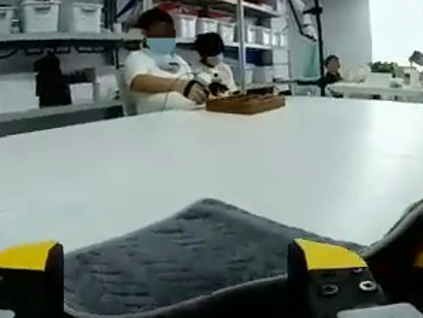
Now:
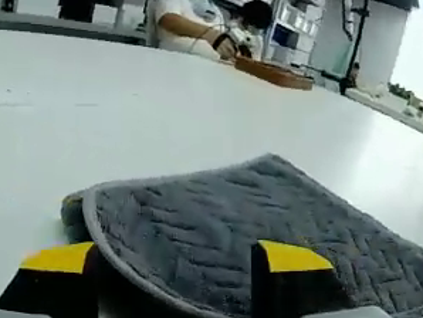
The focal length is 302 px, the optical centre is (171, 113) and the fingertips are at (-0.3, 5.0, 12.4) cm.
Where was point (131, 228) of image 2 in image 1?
[74, 279]
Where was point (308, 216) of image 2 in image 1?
[224, 245]
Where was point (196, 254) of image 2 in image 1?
[117, 288]
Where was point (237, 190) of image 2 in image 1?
[162, 238]
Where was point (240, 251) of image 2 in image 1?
[151, 282]
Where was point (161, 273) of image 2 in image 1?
[91, 302]
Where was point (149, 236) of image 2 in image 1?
[87, 282]
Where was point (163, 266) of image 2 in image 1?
[92, 299]
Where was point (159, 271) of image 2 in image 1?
[90, 301]
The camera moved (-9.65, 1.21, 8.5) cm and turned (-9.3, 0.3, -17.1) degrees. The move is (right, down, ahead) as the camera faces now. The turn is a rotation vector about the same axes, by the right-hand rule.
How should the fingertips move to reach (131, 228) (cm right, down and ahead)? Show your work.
In image 1: (74, 279)
Lens distortion: too large to triangulate
Depth ≈ 15.8 cm
Right of the camera ≈ -2.2 cm
Down from the camera ≈ 6.4 cm
From the fingertips = (right, down, depth) − fingertips = (-2.2, 6.4, 15.8) − (-0.3, 5.0, 12.4) = (-1.9, 1.4, 3.4) cm
Would closing now pinch that exact spot? no
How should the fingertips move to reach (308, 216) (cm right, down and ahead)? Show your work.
In image 1: (224, 245)
Lens distortion: too large to triangulate
Depth ≈ 22.1 cm
Right of the camera ≈ 11.4 cm
Down from the camera ≈ 8.5 cm
From the fingertips = (right, down, depth) − fingertips = (11.4, 8.5, 22.1) − (-0.3, 5.0, 12.4) = (11.7, 3.5, 9.7) cm
Would closing now pinch that exact spot? no
